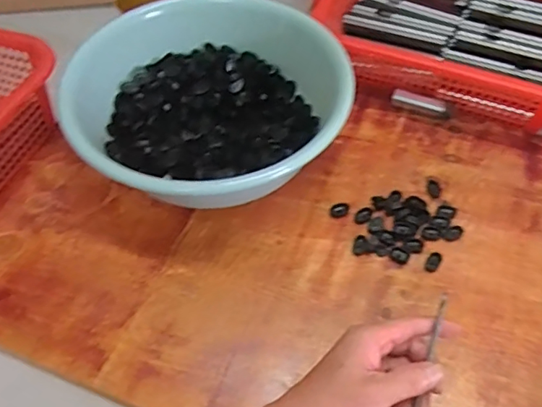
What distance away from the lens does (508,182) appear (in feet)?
1.895

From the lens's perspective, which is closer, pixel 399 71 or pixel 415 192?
pixel 415 192

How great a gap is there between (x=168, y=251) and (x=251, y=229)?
9.0 cm

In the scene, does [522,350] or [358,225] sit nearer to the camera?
[522,350]

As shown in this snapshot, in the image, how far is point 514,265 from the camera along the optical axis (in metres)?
0.515

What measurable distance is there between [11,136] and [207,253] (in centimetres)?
24.6

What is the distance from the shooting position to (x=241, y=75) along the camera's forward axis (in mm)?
632

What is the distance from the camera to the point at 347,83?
53.6cm

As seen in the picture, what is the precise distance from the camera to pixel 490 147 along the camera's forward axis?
1.995 feet

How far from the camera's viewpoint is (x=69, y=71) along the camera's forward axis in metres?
0.560

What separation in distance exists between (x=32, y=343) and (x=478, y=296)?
0.424 metres

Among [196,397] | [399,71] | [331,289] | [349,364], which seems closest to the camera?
[349,364]

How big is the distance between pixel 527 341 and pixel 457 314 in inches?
2.55

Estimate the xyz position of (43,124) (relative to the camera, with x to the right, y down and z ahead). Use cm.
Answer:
(-26.1, -9.1, 59.8)

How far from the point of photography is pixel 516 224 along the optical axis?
0.544 meters

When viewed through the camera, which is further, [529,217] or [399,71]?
[399,71]

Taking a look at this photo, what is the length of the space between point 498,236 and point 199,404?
0.342 metres

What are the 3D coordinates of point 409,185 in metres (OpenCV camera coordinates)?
(0.157, -0.020, 0.578)

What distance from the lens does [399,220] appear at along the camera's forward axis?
54.1 cm

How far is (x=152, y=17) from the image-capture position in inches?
23.34

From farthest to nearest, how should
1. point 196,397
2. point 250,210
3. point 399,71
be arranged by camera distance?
1. point 399,71
2. point 250,210
3. point 196,397

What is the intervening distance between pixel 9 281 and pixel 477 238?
47.6cm

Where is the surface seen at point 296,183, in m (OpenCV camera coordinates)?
(0.029, -0.023, 0.580)
